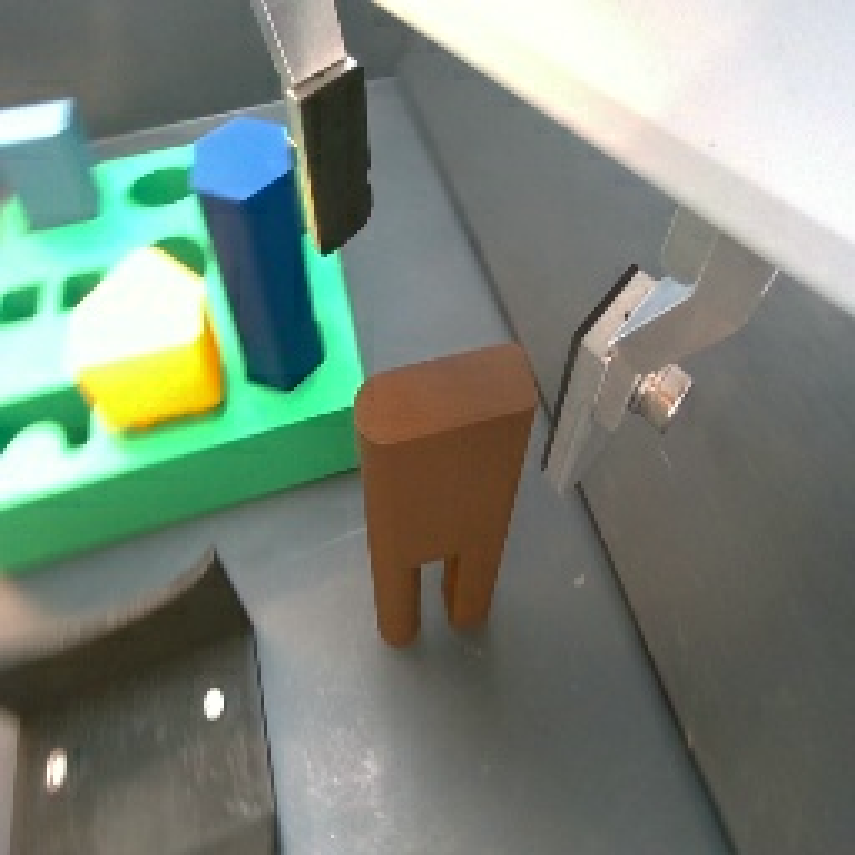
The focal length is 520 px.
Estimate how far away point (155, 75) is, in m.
0.489
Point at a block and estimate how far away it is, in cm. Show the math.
Position in the image: (245, 178)
Edge pixels: (220, 261), (299, 248)
Span in pixels = √((299 − 220)² + (261 − 248)²) = 80 px
Real span ≈ 3.8 cm
Depth = focal length × real span ÷ span in pixels = 520 × 3.8 ÷ 80 = 24.7 cm
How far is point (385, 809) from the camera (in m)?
0.256
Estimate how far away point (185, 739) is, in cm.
26.2
